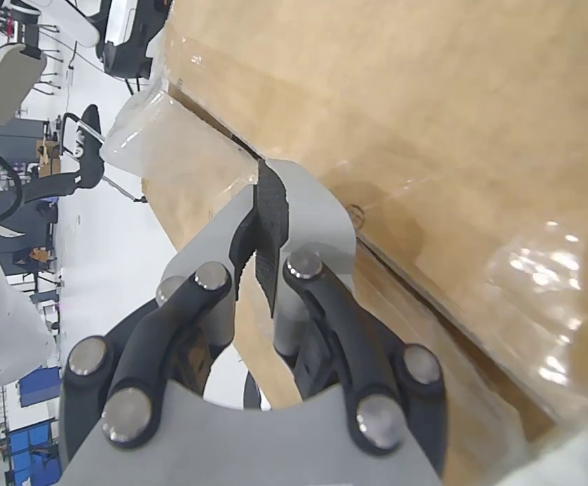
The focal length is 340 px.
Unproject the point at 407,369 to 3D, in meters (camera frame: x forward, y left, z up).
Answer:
(0.074, -0.023, -0.026)

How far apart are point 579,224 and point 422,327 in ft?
0.17

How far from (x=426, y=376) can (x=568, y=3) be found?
0.09 meters

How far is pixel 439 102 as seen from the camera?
0.10 metres

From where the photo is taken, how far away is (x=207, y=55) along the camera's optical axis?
193 mm

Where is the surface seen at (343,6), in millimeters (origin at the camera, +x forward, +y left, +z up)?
(120, -19, 91)

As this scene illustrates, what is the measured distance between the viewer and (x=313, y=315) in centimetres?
8.4

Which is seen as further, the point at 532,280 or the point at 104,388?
the point at 532,280

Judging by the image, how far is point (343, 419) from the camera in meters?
0.07

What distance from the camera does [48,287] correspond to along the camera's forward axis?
197.41 inches

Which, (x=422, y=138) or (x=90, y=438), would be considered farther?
(x=422, y=138)

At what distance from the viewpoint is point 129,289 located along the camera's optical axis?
2770mm

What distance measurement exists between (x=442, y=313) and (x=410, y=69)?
0.252 ft

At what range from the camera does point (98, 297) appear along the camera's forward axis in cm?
342.1

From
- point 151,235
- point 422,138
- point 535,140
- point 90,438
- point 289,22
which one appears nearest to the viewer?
point 90,438

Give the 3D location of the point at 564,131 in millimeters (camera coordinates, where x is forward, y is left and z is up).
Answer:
(80, -65, 26)

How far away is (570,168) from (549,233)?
16 mm

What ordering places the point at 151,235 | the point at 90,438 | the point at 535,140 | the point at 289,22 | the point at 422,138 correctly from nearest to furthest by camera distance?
1. the point at 90,438
2. the point at 535,140
3. the point at 422,138
4. the point at 289,22
5. the point at 151,235

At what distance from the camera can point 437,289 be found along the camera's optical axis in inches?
4.19

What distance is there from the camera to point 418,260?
11.0cm

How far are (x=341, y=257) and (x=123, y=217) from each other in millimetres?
3025

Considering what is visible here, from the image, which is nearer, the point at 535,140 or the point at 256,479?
the point at 256,479

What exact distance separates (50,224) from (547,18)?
245.35 inches
